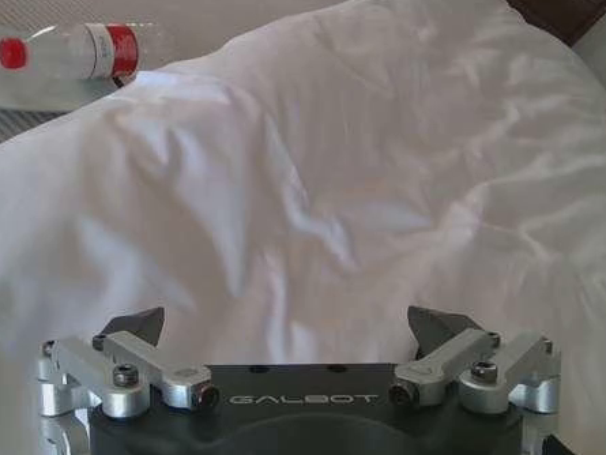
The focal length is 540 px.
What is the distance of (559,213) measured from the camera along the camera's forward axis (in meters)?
0.664

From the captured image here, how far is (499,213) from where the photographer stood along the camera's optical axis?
58.6 cm

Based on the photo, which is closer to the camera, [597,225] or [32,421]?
[32,421]

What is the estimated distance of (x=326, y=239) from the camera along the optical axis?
15.86 inches

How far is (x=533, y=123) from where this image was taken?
848mm

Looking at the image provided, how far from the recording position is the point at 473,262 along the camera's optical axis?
0.468 metres

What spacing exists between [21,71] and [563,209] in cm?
64.7

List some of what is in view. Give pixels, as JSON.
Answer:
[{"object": "clear red-capped bottle", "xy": [79, 53]}]

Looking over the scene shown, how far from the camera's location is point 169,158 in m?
0.316

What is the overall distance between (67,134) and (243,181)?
113mm

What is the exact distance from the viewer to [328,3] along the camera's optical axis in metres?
1.273

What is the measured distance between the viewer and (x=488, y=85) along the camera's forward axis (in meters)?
0.860

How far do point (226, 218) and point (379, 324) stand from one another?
12.7 cm

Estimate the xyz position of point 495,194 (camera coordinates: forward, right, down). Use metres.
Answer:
(0.611, 0.212, -0.038)

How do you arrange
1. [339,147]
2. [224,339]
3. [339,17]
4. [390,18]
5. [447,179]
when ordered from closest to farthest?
[224,339]
[339,147]
[447,179]
[339,17]
[390,18]

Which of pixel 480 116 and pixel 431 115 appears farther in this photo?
pixel 480 116

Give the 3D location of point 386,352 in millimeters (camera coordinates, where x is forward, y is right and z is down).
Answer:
(357, 53, 80)

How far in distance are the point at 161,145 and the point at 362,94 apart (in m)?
0.276
